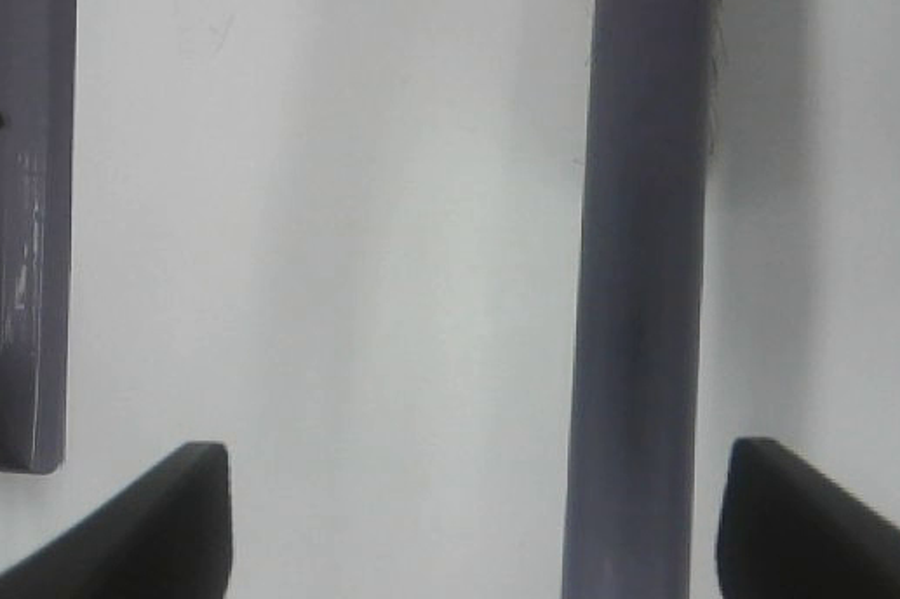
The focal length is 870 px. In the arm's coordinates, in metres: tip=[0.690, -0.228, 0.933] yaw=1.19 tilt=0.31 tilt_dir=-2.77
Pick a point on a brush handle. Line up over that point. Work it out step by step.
Brush handle: pixel (641, 324)
Spot straight below the gripper: (579, 288)
Error right in the picture ~ 0.022 m
Error up in the picture ~ 0.012 m, ignoring height (the point only appears below the landing spot because of the viewpoint)
Picture right, in the arm's axes = (cos(yaw), sin(yaw)) = (cos(1.19), sin(1.19)) = (0.372, 0.928)
Picture up, in the arm's axes = (-sin(yaw), cos(yaw)) = (-0.928, 0.372)
Move = error right * picture right + error up * picture up = 0.022 * (0.372, 0.928) + 0.012 * (-0.928, 0.372) = (-0.003, 0.025) m
Target = tip + move = (0.690, -0.228) + (-0.003, 0.025) = (0.687, -0.203) m
Distance to move = sqrt((-0.003)**2 + 0.025**2) = 0.025 m
Lined up already (within 0.02 m)? 0.025 >= 0.02, so no
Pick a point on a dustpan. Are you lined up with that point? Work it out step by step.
Dustpan: pixel (6, 148)
Spot straight below the gripper: (579, 288)
Error right in the picture ~ -0.247 m
Error up in the picture ~ 0.047 m
Picture right, in the arm's axes = (cos(yaw), sin(yaw)) = (cos(1.19), sin(1.19)) = (0.372, 0.928)
Picture up, in the arm's axes = (-sin(yaw), cos(yaw)) = (-0.928, 0.372)
Move = error right * picture right + error up * picture up = -0.247 * (0.372, 0.928) + 0.047 * (-0.928, 0.372) = (-0.136, -0.212) m
Target = tip + move = (0.690, -0.228) + (-0.136, -0.212) = (0.554, -0.440) m
Distance to move = sqrt((-0.136)**2 + (-0.212)**2) = 0.252 m
Lined up (within 0.02 m)? 0.252 >= 0.02, so no
